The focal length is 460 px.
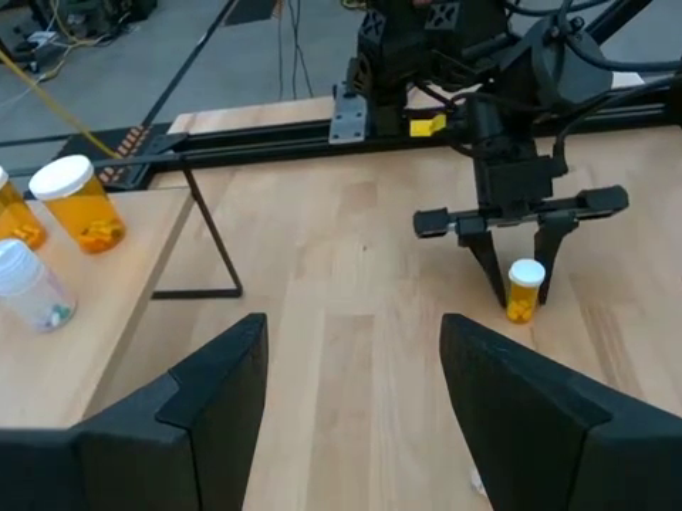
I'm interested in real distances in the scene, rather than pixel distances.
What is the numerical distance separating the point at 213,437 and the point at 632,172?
608mm

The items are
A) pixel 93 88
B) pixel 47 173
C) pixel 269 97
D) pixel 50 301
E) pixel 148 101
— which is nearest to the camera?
pixel 50 301

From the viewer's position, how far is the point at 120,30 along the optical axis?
4.002 m

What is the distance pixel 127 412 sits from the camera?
6.1cm

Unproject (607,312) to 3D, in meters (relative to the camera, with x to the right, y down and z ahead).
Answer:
(0.236, 0.051, 0.422)

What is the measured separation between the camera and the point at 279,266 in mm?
524

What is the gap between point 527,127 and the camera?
0.412 m

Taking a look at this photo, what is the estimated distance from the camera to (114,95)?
3.039 metres

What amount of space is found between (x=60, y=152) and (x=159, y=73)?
0.999 metres

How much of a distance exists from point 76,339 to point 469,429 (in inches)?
11.19

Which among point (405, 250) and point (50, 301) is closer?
point (50, 301)

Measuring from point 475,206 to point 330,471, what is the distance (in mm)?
338

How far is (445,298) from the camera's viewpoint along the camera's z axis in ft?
1.502

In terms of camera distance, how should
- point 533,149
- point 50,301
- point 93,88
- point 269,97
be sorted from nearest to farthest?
point 50,301, point 533,149, point 269,97, point 93,88

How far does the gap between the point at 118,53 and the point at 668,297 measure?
4.167 m

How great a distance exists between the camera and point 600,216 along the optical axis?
1.405ft

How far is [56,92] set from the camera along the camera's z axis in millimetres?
3244

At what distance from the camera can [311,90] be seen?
2.653 metres

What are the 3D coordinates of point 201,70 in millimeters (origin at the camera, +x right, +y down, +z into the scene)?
(-963, -1272, 3100)

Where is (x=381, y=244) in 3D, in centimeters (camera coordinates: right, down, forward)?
(4.4, -1.2, 52.4)

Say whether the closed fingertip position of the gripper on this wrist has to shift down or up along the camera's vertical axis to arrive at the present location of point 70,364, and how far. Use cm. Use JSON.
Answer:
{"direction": "down", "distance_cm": 4.9}

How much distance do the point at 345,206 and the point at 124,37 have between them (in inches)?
166.23

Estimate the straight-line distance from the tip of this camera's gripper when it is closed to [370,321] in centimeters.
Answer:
34.5

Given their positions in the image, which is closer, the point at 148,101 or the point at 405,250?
the point at 405,250

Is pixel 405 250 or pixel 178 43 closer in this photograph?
pixel 405 250

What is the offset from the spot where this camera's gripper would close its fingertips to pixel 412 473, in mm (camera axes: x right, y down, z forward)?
(51, 144, 237)

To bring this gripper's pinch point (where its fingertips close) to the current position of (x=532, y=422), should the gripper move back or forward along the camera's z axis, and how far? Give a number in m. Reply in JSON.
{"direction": "back", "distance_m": 0.039}
